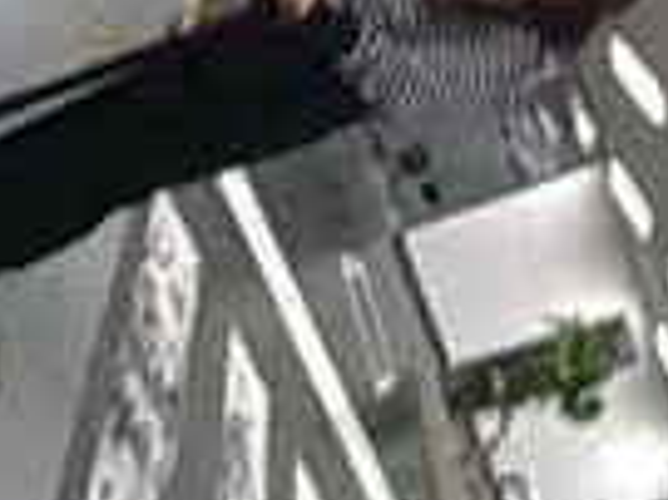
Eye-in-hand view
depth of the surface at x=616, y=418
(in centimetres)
722.2 centimetres from the camera.
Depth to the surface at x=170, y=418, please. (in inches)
Depth: 139.3 inches.
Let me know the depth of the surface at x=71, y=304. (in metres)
I'd estimate 3.102 metres.
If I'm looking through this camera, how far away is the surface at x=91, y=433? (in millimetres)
I'd estimate 2925 millimetres.
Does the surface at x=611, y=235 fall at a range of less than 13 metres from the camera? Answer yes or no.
Yes
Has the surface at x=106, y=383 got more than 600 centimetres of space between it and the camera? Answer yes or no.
No
